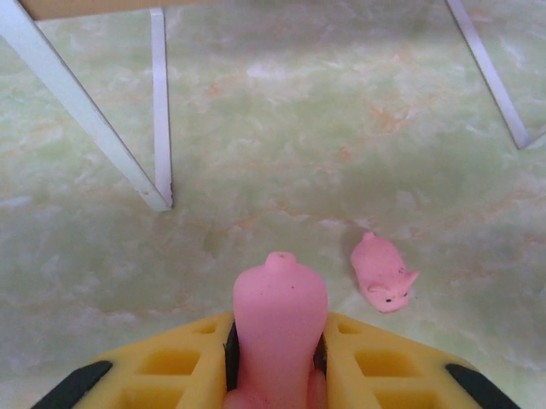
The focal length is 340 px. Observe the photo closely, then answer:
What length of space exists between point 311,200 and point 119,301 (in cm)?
14.8

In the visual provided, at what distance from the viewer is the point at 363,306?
21.7 cm

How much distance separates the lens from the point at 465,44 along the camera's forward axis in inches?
11.94

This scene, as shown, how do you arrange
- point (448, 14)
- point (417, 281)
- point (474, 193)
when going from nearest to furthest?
point (417, 281) < point (474, 193) < point (448, 14)

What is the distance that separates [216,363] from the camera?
6.3cm

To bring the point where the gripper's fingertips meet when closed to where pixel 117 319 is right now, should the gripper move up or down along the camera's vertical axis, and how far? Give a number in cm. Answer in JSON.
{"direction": "down", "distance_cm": 4.4}

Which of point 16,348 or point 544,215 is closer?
point 16,348

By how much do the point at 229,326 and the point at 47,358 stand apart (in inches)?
7.53

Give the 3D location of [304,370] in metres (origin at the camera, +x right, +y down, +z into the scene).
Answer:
(0.008, 0.039, 0.079)

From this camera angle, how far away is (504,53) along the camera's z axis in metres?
0.30

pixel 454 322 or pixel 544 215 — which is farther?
pixel 544 215

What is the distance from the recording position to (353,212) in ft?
0.79

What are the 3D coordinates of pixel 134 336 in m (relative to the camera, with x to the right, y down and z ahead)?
(-0.088, 0.083, 0.210)

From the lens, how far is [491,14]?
31.7 cm

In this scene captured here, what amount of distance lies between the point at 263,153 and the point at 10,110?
0.703 ft

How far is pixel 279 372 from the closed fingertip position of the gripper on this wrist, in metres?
0.02

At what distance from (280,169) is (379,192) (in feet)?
0.25

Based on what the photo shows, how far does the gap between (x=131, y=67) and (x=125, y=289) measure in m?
0.19

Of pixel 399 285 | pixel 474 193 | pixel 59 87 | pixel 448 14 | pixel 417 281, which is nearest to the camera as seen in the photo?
pixel 59 87

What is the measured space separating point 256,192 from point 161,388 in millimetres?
194

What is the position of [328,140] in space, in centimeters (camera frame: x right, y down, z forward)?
(4.3, -5.1, 26.5)

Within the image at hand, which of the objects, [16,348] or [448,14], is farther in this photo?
[448,14]

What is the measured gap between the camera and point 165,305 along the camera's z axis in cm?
21.8

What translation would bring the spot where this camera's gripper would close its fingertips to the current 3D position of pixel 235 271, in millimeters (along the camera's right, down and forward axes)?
(-26, 15, 131)

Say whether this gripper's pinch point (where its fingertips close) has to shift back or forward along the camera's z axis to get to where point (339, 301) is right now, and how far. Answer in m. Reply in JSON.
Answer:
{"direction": "forward", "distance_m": 0.124}

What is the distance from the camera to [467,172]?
0.25 meters

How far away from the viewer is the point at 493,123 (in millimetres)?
271
